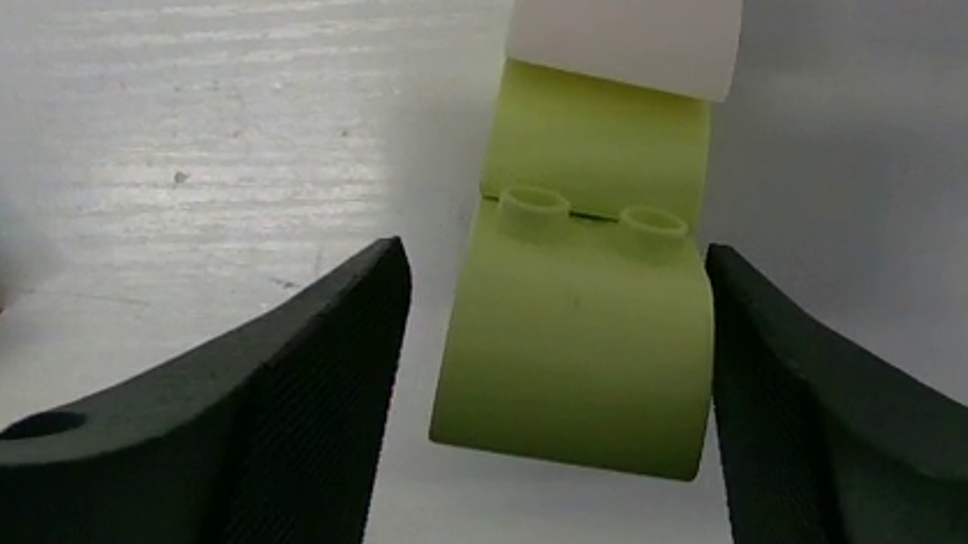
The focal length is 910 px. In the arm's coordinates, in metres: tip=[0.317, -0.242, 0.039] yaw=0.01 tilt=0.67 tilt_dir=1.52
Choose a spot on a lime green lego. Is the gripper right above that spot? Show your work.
Lime green lego: pixel (577, 359)
Going straight down, the gripper lands at: (551, 259)
Gap right in the picture ≈ 0.003 m
Gap up in the picture ≈ 0.002 m
Picture right, in the arm's axes = (cos(yaw), sin(yaw)) = (cos(0.01), sin(0.01)) = (1.000, 0.010)
Picture up, in the arm's axes = (-sin(yaw), cos(yaw)) = (-0.010, 1.000)
Move = gap right * picture right + gap up * picture up = 0.003 * (1.000, 0.010) + 0.002 * (-0.010, 1.000) = (0.003, 0.002) m
Target = tip + move = (0.317, -0.242) + (0.003, 0.002) = (0.320, -0.240) m
Distance to move = sqrt(0.003^2 + 0.002^2) = 0.004 m
Lined up (within 0.02 m)? 0.004 < 0.02, so yes
